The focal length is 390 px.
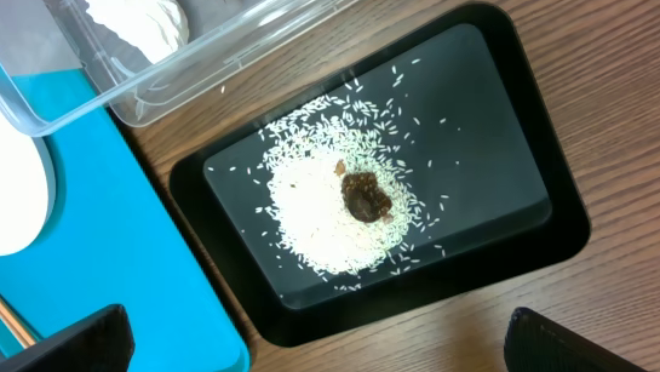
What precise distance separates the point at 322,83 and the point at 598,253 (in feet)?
0.831

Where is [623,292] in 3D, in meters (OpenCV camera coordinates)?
(0.234, 0.085, 0.319)

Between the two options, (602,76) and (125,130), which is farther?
(125,130)

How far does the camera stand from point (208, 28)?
0.981 feet

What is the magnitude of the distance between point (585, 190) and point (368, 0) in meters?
0.214

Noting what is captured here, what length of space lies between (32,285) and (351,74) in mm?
419

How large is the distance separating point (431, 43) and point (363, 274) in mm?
198

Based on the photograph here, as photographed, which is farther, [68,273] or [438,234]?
[68,273]

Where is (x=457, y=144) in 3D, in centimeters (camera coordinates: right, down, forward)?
(9.6, -3.1, 30.1)

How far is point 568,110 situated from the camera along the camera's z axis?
0.283m

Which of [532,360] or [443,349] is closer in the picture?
[532,360]

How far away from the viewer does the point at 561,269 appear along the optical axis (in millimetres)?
322

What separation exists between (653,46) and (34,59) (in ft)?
1.370

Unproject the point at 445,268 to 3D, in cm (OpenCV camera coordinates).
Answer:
(9.6, 6.9, 33.2)

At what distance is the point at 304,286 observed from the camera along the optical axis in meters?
0.365

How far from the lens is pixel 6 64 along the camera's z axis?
244 millimetres

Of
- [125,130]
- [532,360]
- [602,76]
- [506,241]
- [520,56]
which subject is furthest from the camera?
[125,130]

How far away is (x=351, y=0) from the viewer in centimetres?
28.0

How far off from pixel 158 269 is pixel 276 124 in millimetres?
199

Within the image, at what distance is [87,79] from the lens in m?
0.318

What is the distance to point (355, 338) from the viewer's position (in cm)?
37.8

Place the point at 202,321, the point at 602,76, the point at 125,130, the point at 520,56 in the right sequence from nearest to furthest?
1. the point at 520,56
2. the point at 602,76
3. the point at 125,130
4. the point at 202,321

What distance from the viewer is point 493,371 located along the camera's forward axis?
1.193ft
